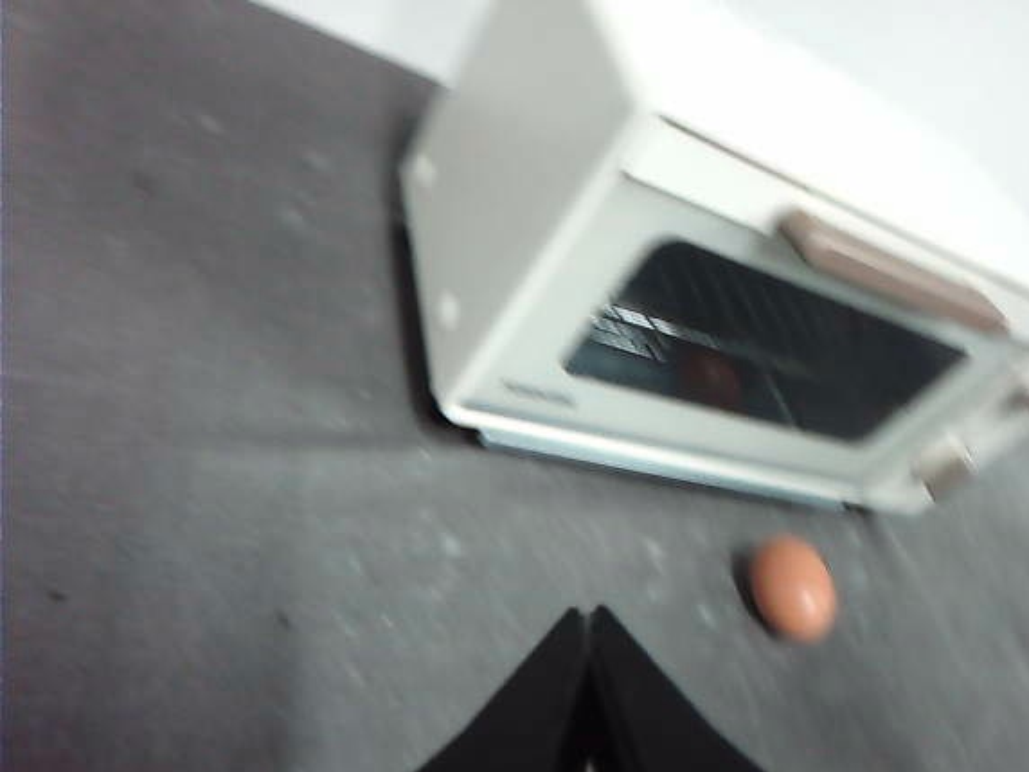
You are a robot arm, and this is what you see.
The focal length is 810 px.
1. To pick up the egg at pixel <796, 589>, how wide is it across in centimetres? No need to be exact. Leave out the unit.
4
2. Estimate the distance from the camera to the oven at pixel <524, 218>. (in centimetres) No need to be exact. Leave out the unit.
34
